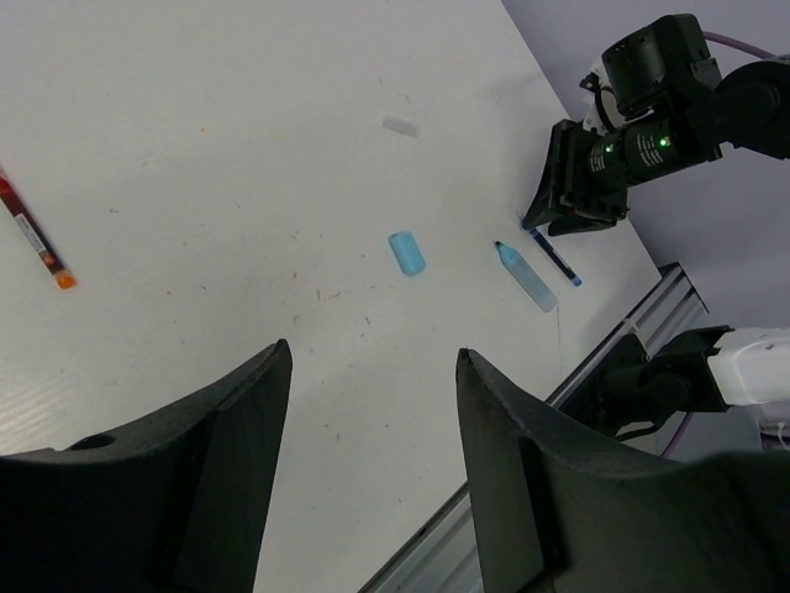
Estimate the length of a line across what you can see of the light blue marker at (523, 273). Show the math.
Real size ≈ 10.5 cm
Edges: (496, 241), (553, 308)
Size in pixels = √((553 - 496)² + (308 - 241)²) = 88 px
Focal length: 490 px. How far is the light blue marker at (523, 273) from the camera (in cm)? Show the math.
Distance = focal length × real size / size in pixels = 490 × 10.5 / 88 = 58.5 cm
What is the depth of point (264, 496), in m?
0.122
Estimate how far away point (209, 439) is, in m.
0.085
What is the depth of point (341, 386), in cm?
42.4
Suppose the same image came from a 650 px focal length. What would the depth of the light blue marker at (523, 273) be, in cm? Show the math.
Distance = focal length × real size / size in pixels = 650 × 10.5 / 88 = 77.6 cm
